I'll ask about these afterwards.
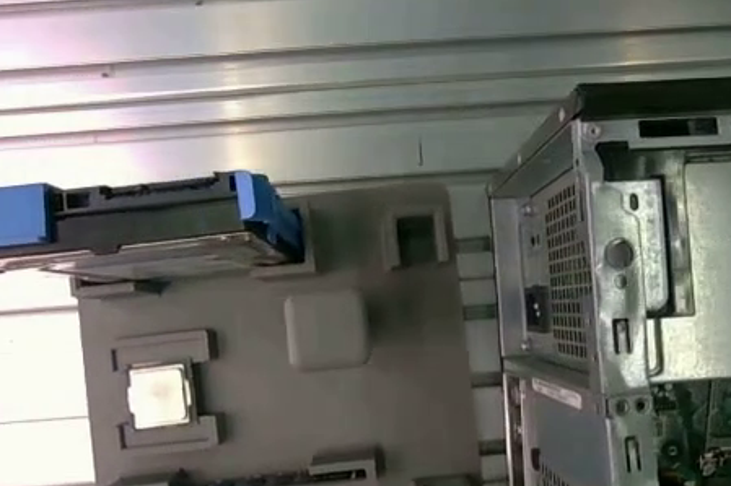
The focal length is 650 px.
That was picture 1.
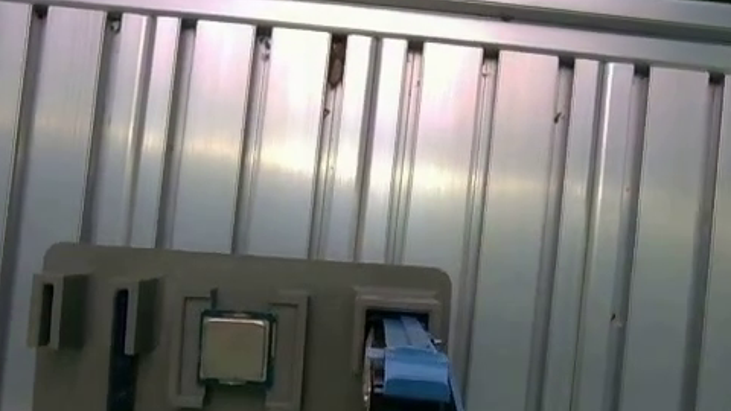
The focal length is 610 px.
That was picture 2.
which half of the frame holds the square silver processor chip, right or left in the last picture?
Left

